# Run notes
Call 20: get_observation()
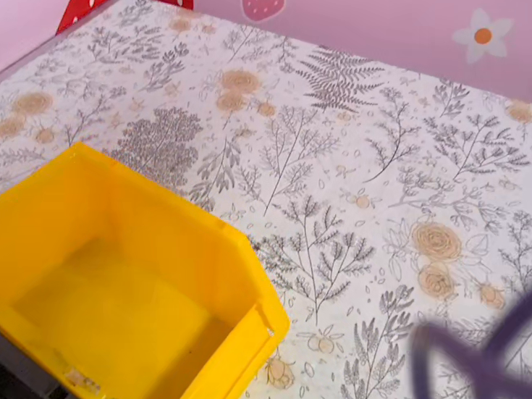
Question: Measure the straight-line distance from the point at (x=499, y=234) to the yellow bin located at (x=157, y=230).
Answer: 0.270 m.

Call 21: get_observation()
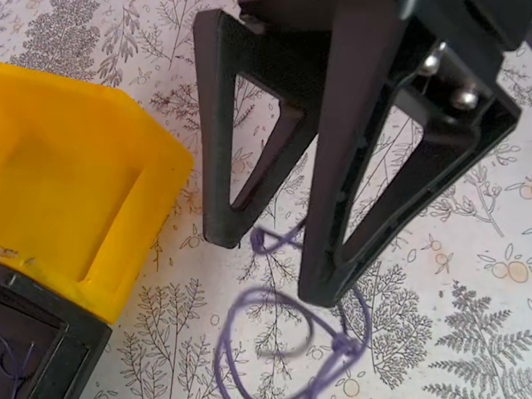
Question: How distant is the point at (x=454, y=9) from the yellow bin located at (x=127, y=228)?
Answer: 0.227 m.

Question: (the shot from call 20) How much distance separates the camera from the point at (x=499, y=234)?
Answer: 0.400 m.

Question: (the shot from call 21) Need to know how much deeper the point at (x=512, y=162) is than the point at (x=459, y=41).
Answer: 0.202 m.

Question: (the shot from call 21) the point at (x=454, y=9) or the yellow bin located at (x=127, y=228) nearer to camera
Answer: The point at (x=454, y=9).

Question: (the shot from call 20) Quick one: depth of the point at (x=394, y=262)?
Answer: 0.373 m.

